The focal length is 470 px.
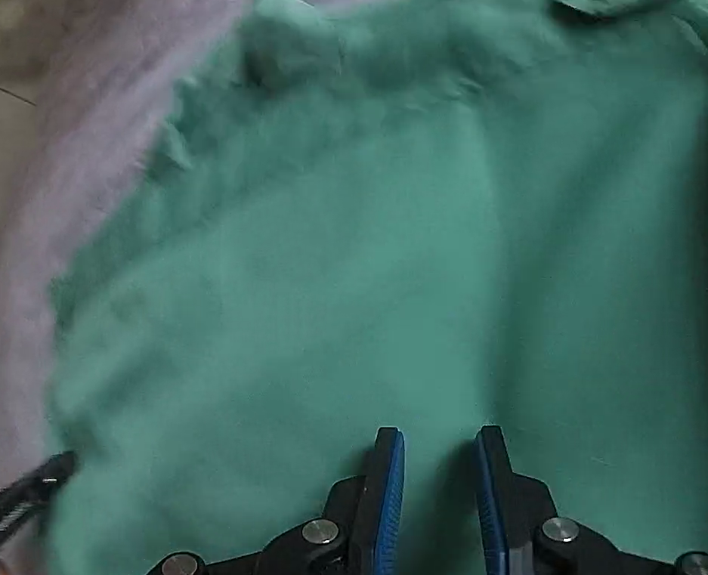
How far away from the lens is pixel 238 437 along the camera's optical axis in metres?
0.155

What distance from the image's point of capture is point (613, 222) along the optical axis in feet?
0.391

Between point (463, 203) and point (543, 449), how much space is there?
8.1 cm

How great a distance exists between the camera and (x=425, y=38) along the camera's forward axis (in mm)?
162

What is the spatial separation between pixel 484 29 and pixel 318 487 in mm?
173

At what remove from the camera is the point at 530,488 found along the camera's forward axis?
8.4cm

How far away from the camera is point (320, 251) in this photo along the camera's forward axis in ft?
0.538

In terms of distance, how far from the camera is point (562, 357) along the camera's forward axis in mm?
116

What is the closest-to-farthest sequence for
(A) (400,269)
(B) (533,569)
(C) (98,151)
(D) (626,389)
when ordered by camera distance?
(B) (533,569)
(D) (626,389)
(A) (400,269)
(C) (98,151)

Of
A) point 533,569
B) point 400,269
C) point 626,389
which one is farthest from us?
point 400,269

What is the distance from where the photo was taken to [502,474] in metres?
0.089

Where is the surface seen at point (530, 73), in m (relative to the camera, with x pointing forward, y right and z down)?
(0.150, 0.061, -0.081)

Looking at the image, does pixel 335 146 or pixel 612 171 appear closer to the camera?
pixel 612 171

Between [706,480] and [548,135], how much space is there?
119mm

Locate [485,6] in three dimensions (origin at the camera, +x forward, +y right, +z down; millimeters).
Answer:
(155, 46, -113)

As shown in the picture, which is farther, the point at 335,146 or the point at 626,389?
the point at 335,146

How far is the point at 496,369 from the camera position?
0.413ft

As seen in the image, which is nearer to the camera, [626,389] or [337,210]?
[626,389]

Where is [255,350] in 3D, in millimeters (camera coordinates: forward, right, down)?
(164, -36, 22)

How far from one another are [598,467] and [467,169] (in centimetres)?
10.3

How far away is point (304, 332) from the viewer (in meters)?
0.156

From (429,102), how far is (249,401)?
12.8 cm

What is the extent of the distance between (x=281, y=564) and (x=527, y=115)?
5.95 inches
